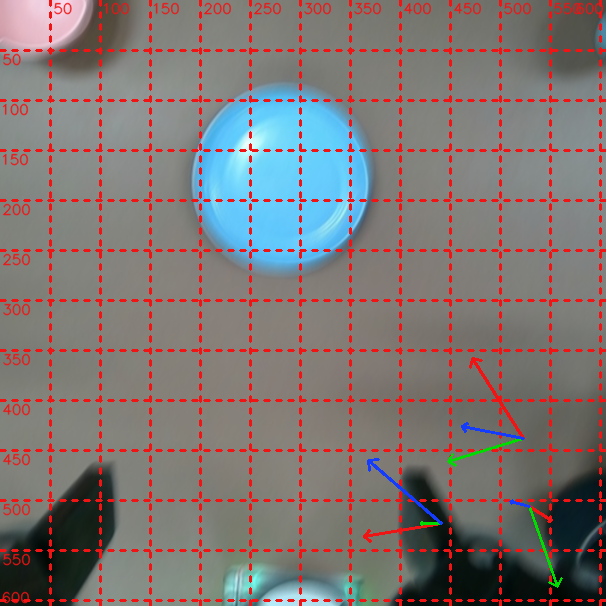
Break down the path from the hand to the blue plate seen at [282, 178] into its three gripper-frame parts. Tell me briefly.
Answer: 0.0 inches to the right, 6.2 inches up and 16.5 inches forward in the gripper frame.
